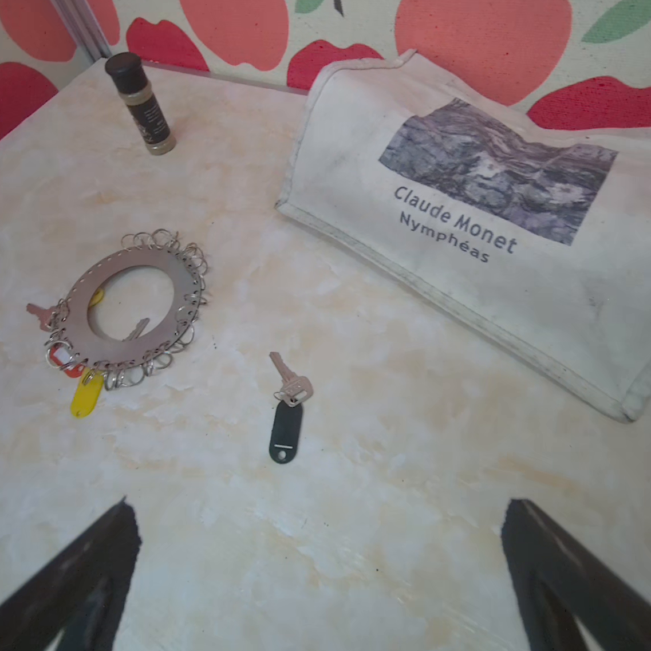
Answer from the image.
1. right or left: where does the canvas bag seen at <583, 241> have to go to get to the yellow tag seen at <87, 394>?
left
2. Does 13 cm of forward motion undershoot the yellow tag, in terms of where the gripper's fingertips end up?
yes
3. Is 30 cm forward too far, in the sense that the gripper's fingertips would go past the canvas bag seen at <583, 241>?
yes
